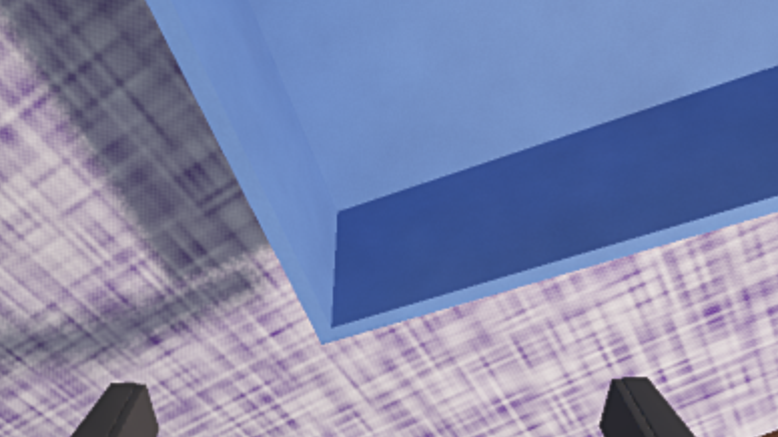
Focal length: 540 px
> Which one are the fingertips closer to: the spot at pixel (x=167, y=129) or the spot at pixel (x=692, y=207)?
the spot at pixel (x=692, y=207)
